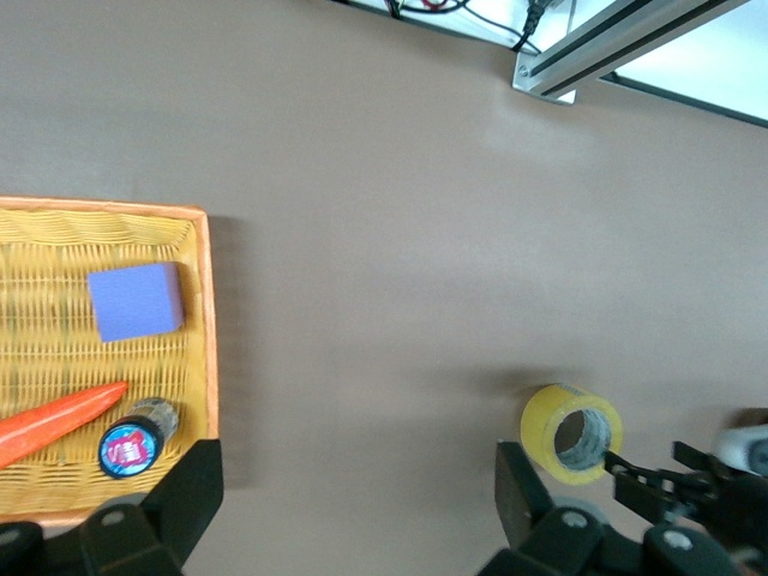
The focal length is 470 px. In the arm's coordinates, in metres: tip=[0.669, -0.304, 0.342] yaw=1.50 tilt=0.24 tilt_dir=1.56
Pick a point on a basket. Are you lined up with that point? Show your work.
Basket: pixel (54, 240)
Where the gripper would land: (302, 330)
Error right in the image ≈ -0.223 m
Error up in the image ≈ 0.099 m
Image right, in the arm's axes = (cos(yaw), sin(yaw)) = (cos(1.50), sin(1.50)) = (0.071, 0.997)
Image up, in the arm's axes = (-sin(yaw), cos(yaw)) = (-0.997, 0.071)
Move = error right × image right + error up × image up = -0.223 × (0.071, 0.997) + 0.099 × (-0.997, 0.071) = (-0.115, -0.215) m
Goal = tip + move = (0.669, -0.304) + (-0.115, -0.215) = (0.554, -0.519) m
Length of the move = √((-0.115)² + (-0.215)²) = 0.244 m
Lined up (within 0.02 m)? 0.244 ≥ 0.02, so no
